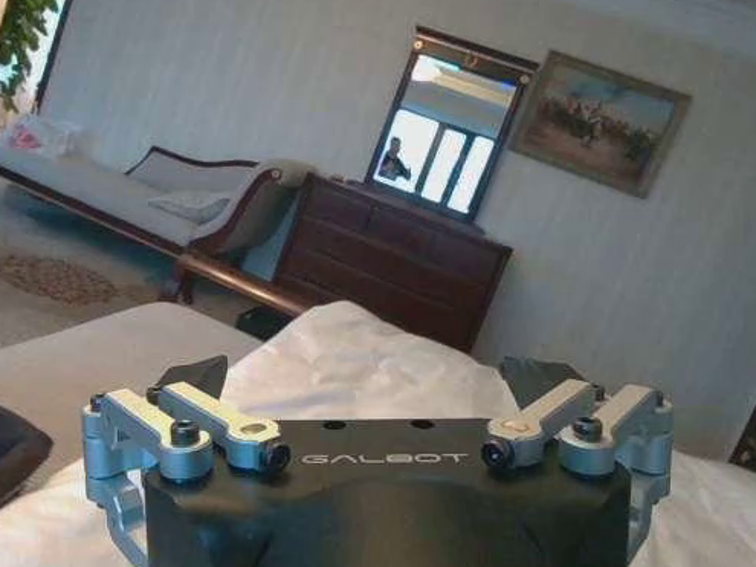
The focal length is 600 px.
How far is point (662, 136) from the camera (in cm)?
450.8
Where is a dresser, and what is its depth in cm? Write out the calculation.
Position in the image: (420, 268)
Edges: (292, 228), (492, 294)
Size in the image = √((492 − 292)² + (294 − 228)²) = 211 px
Physical size ≈ 148.9 cm
Depth = focal length × physical size ÷ size in the image = 600 × 148.9 ÷ 211 = 423.4 cm
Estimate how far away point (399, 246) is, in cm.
425.2
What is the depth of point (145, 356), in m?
1.755
